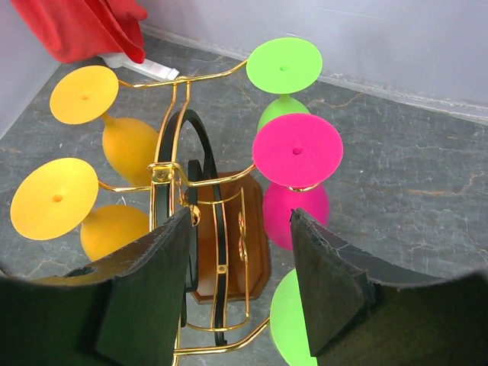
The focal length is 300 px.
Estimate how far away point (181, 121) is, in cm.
27.3
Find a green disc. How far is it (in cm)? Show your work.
Position in the image: (285, 65)
Endpoints: (246, 65), (322, 65)
Apparent size = 322 - 246 = 76 px
True size ≈ 7.4 cm
Depth = focal length × true size / apparent size = 300 × 7.4 / 76 = 29.2 cm
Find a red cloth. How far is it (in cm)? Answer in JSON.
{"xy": [77, 30], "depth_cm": 54.2}
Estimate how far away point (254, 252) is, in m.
0.47
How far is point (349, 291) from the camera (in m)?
0.07
